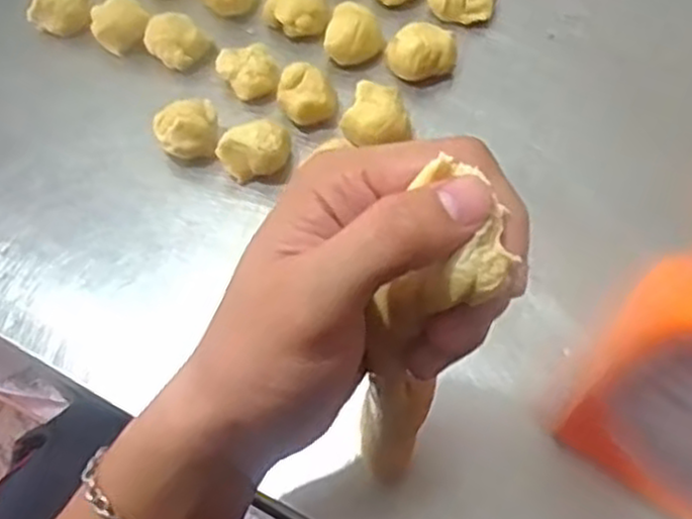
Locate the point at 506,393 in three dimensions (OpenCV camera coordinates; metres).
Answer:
(0.080, 0.066, 0.382)

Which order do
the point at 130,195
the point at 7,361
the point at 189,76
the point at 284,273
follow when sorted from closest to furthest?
the point at 284,273 < the point at 130,195 < the point at 189,76 < the point at 7,361

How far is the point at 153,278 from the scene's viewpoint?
437 mm

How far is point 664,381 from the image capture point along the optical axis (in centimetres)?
30.3

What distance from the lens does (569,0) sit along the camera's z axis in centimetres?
53.9

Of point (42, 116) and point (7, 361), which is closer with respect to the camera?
point (42, 116)

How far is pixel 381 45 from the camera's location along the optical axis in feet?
1.64

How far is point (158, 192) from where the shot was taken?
45.8 cm

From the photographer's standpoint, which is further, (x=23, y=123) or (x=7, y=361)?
(x=7, y=361)

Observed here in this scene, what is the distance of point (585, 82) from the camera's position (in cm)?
50.3

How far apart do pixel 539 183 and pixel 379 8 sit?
0.18 m

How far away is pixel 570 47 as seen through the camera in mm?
518

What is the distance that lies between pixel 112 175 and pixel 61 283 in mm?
77

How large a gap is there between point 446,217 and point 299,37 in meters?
0.34

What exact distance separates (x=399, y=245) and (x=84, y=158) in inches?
12.69

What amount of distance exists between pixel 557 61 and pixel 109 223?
30.8 cm

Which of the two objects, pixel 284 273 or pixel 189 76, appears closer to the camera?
pixel 284 273

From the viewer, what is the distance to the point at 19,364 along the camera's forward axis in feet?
3.46

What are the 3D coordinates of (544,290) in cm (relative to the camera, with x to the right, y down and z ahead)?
(10.7, 1.7, 41.7)

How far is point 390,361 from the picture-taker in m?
0.27

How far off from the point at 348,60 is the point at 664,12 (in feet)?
0.74

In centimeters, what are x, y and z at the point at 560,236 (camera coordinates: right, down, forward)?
(12.2, -1.3, 44.0)

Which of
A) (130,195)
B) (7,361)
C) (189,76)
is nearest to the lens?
(130,195)
